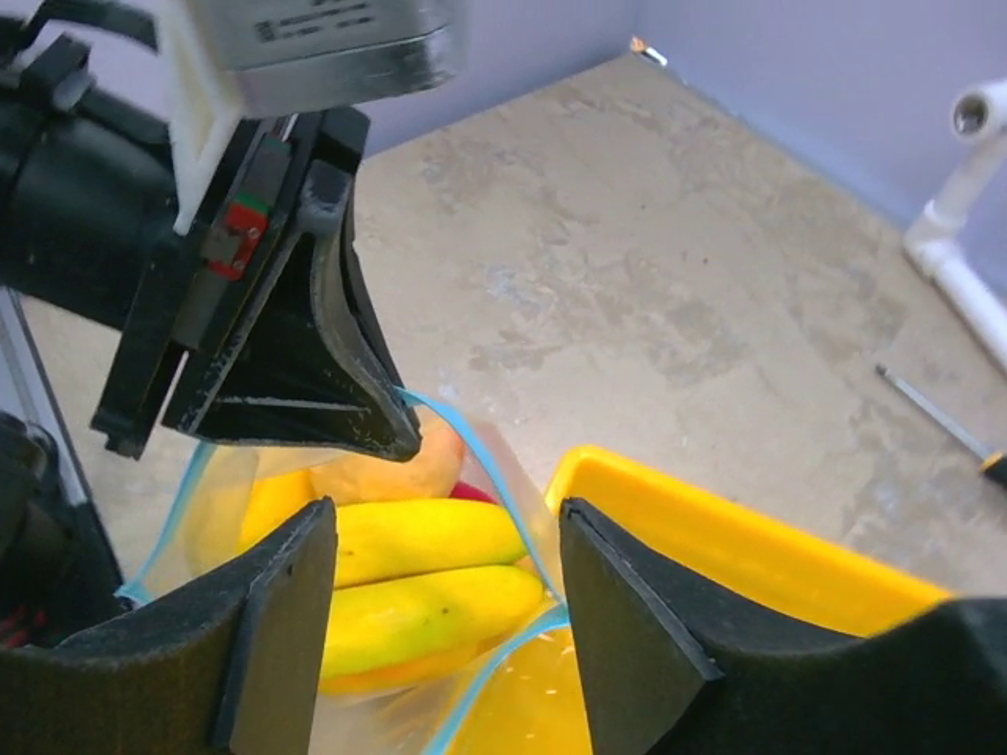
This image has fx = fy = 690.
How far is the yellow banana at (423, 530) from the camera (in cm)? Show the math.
Actual size ≈ 3.3 cm
Edges: (419, 500), (429, 571)
Apparent size = √((429 - 419)² + (571 - 500)²) = 72 px
Depth = focal length · actual size / apparent size = 690 · 3.3 / 72 = 31.6 cm
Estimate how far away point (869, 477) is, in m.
0.48
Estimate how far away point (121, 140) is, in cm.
16.1
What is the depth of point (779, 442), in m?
0.50
